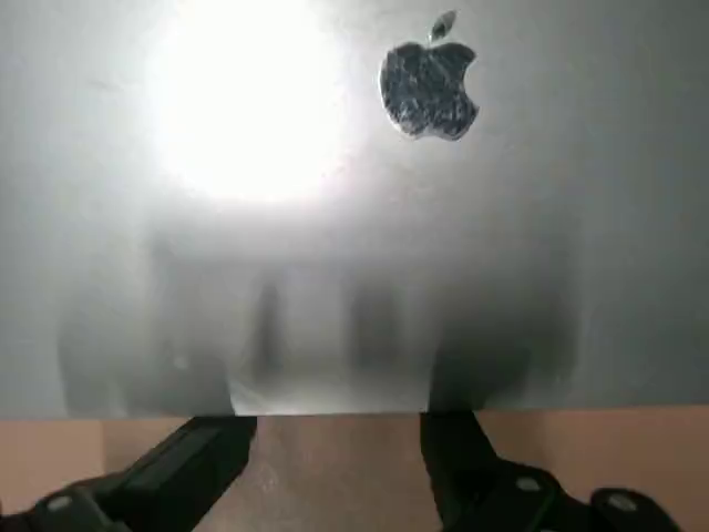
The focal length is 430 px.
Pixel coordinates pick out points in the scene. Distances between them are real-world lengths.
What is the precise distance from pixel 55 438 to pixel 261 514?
0.076 meters

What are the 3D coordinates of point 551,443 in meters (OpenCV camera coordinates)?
(0.072, 0.065, 0.159)

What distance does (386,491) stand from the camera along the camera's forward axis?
0.154 meters

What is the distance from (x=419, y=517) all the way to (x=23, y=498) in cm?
13.9

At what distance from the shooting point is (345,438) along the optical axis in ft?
0.497

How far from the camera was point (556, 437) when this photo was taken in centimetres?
15.8

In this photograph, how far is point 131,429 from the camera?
14.7cm

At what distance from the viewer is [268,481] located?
0.151 meters

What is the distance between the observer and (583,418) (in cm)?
15.7

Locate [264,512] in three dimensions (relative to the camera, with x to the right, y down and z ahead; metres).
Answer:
(-0.033, 0.086, 0.152)

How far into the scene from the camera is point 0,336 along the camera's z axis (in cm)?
12.3

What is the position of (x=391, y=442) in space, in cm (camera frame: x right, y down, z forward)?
(1.2, 6.1, 15.3)

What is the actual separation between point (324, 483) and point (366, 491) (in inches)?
0.61

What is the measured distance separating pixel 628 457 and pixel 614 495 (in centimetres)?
9.8

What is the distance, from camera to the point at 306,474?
0.152 metres

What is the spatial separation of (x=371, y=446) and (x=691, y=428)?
0.398 ft

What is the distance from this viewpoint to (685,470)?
163 millimetres
